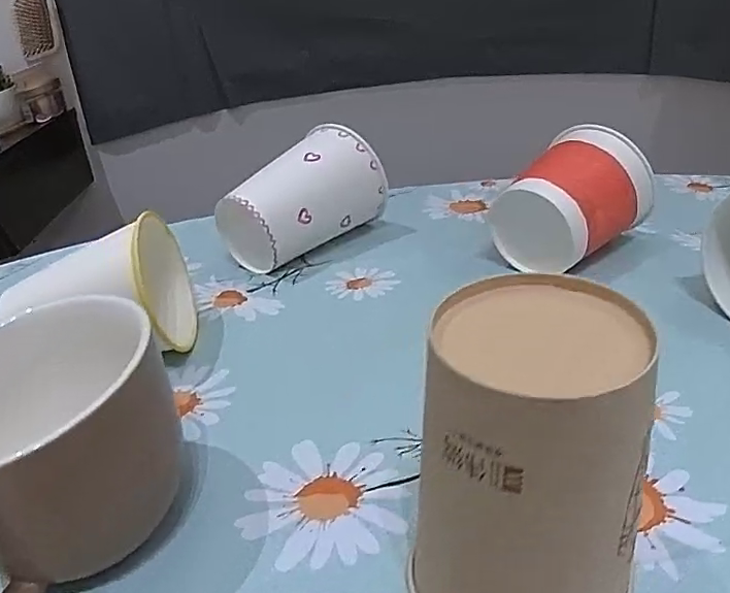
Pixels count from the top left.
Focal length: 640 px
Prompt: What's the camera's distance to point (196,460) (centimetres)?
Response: 24.1 centimetres

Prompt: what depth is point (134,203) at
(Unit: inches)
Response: 41.0 inches

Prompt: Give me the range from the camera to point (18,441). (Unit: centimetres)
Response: 21.8 centimetres

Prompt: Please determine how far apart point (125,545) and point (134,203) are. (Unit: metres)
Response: 0.946 metres

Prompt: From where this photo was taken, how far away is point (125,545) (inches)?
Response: 7.3 inches

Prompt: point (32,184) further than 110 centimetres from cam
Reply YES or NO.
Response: NO

